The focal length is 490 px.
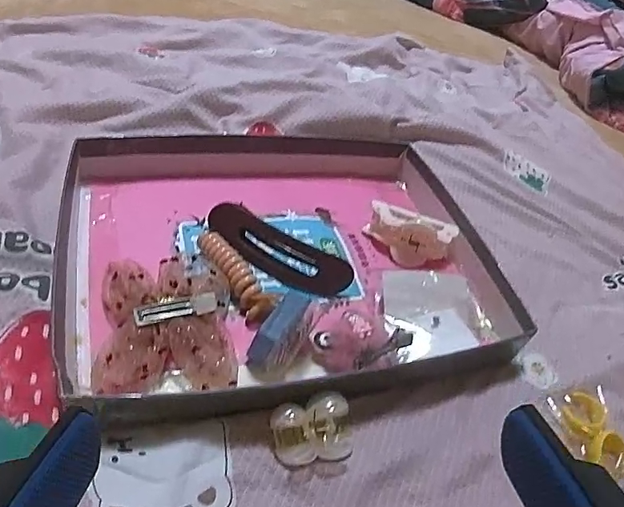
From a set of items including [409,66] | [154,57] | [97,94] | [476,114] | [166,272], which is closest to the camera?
[166,272]

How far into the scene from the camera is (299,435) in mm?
245

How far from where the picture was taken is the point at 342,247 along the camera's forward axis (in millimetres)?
383

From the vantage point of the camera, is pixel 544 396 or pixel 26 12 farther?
pixel 26 12

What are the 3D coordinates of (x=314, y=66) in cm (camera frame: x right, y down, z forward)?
(0.4, -24.4, 60.9)

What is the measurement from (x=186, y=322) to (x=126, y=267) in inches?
2.53

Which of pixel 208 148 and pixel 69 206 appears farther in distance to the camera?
pixel 208 148

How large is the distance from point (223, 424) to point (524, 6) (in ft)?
4.009

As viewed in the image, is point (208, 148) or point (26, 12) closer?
point (208, 148)

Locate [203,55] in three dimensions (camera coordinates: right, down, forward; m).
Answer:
(-0.133, -0.248, 0.570)

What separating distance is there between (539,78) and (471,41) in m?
0.298

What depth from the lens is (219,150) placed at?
40.6 centimetres

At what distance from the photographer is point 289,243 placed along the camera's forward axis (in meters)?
0.333

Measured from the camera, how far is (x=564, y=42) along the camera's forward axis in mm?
1001

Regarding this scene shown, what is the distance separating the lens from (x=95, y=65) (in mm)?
506

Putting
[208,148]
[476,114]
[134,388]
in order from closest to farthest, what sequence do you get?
[134,388], [208,148], [476,114]

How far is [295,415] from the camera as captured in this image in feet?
0.824

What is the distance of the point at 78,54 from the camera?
0.510 m

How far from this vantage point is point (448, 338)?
1.058ft

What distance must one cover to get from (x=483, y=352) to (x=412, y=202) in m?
0.193

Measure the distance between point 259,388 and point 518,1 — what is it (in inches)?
47.33

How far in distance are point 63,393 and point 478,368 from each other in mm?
263

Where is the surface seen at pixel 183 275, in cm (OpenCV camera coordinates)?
(-7.8, 1.3, 29.1)
